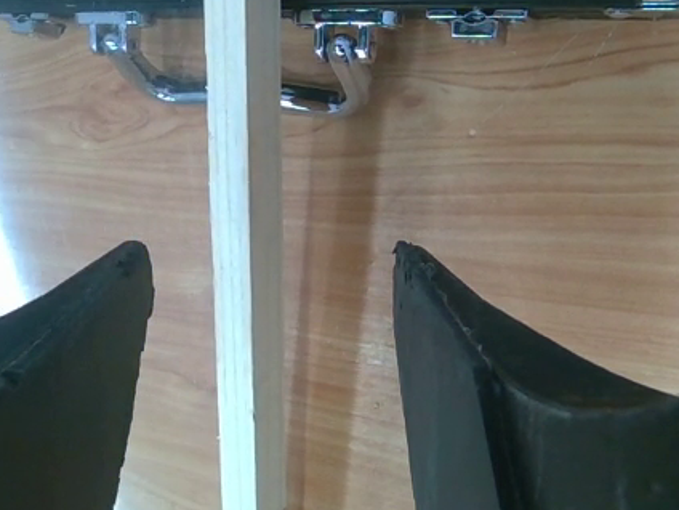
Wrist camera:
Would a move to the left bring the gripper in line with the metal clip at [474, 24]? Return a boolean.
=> False
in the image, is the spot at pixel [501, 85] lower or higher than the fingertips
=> Higher
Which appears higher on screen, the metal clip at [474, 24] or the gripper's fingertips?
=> The metal clip at [474, 24]
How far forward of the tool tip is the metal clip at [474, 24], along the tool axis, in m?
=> 0.075m
